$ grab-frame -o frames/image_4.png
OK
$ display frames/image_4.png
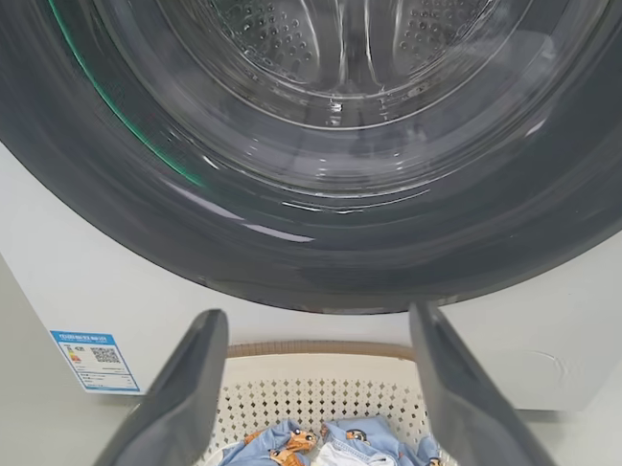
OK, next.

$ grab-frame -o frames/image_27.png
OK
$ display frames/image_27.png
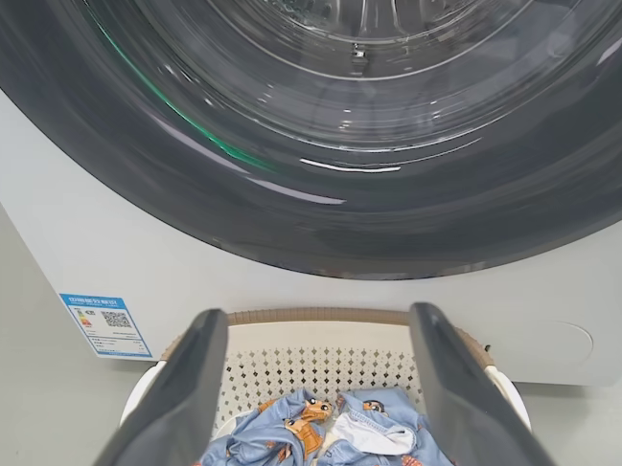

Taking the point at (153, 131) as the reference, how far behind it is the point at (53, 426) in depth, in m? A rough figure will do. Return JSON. {"value_m": 0.18}
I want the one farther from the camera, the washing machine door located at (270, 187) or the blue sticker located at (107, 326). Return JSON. {"value": "blue sticker"}
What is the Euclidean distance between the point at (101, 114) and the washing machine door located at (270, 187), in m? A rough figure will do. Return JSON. {"value_m": 0.12}
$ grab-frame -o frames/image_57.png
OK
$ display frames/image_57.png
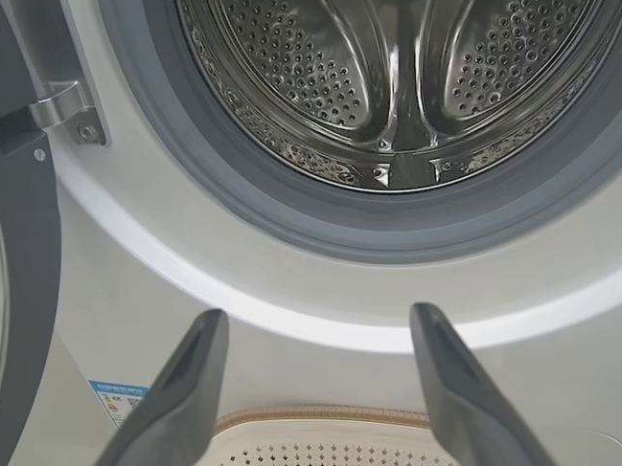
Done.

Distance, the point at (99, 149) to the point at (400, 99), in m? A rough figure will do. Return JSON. {"value_m": 0.39}
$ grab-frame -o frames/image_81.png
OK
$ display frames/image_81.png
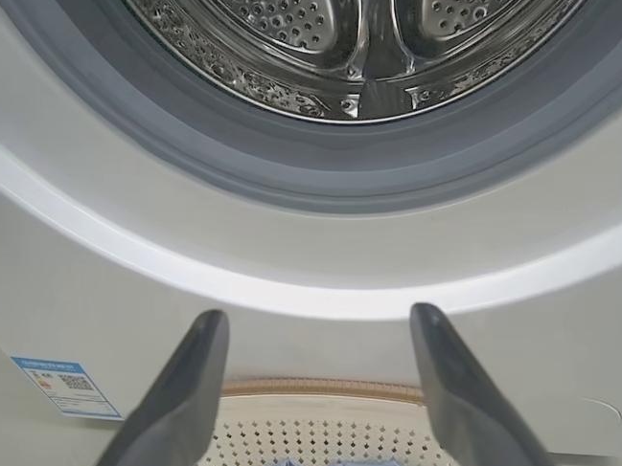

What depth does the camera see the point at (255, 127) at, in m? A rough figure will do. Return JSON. {"value_m": 0.28}
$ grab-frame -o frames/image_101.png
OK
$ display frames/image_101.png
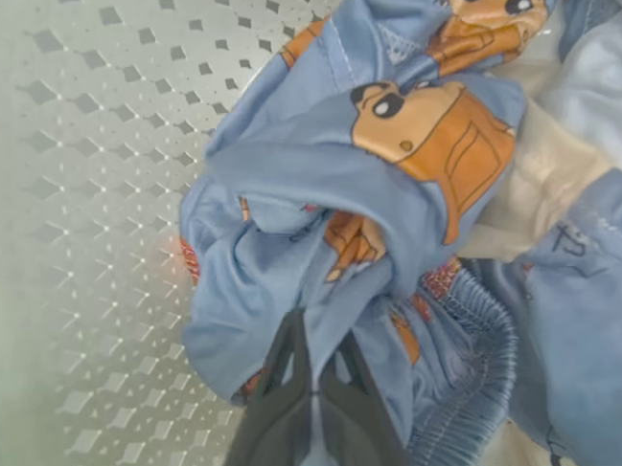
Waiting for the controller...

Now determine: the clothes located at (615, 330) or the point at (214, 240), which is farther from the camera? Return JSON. {"value": "point at (214, 240)"}
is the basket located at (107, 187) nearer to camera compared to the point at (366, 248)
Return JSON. {"value": false}
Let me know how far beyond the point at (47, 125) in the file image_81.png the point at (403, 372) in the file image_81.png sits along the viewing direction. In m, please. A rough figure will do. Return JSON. {"value_m": 0.09}
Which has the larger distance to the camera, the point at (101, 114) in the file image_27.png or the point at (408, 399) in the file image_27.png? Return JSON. {"value": "point at (408, 399) in the file image_27.png"}
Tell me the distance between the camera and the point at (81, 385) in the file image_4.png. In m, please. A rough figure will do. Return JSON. {"value_m": 0.53}
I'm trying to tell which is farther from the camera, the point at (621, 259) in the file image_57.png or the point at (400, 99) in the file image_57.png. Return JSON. {"value": "point at (400, 99) in the file image_57.png"}
